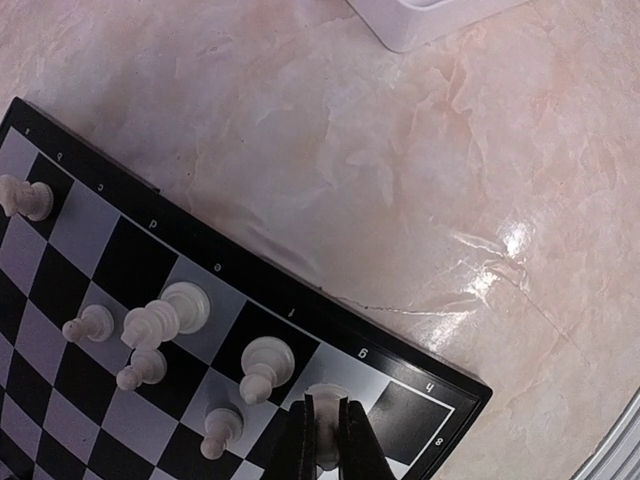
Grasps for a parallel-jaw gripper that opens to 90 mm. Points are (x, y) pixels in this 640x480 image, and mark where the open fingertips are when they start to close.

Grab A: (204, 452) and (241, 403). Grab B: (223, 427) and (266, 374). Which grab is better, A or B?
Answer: A

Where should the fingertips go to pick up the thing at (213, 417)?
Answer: [[204, 407], [245, 450]]

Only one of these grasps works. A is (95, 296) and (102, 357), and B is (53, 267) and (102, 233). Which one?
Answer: A

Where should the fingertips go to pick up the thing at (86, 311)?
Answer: [[89, 272], [105, 377]]

